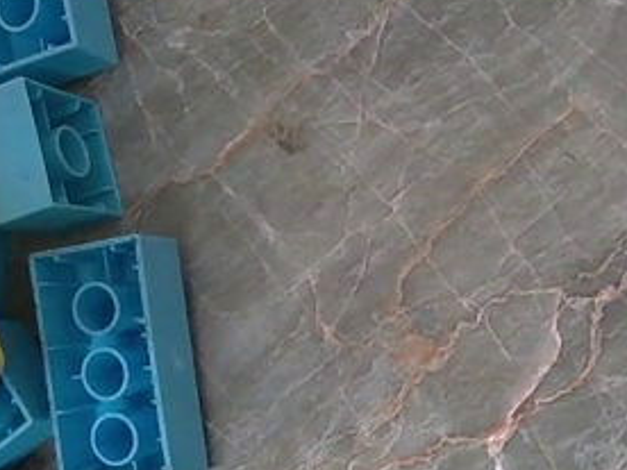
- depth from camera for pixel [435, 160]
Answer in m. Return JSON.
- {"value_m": 0.214}
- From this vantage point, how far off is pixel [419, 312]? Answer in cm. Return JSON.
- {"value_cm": 21.3}
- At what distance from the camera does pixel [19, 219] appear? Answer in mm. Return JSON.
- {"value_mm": 216}
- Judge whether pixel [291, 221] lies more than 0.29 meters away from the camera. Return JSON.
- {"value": false}
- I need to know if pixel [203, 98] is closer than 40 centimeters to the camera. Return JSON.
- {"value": true}
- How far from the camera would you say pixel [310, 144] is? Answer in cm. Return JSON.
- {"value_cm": 22.5}
